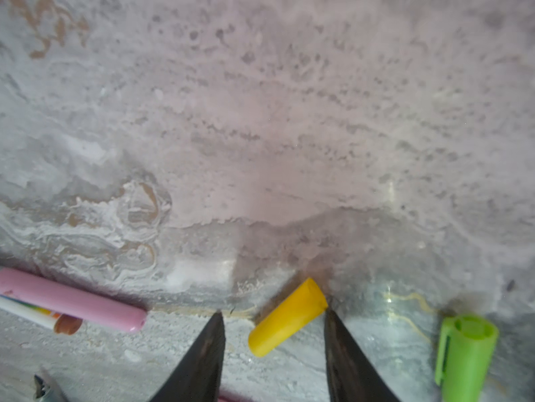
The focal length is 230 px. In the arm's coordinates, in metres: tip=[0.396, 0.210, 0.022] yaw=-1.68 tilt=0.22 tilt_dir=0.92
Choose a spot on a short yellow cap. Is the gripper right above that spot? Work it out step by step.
Short yellow cap: at (288, 318)
Going straight down, the gripper lands at: (270, 325)
Error right in the image ≈ 0.008 m
Error up in the image ≈ 0.006 m
Image right, in the arm's axes = (cos(yaw), sin(yaw)) = (cos(-1.68), sin(-1.68)) = (-0.109, -0.994)
Image up, in the arm's axes = (-sin(yaw), cos(yaw)) = (0.994, -0.109)
Move = error right · image right + error up · image up = 0.008 · (-0.109, -0.994) + 0.006 · (0.994, -0.109) = (0.005, -0.009) m
Goal = tip + move = (0.396, 0.210) + (0.005, -0.009) = (0.401, 0.201) m
Distance to move = √(0.005² + (-0.009)²) = 0.010 m
Lined up (within 0.02 m)? 0.010 < 0.02, so yes
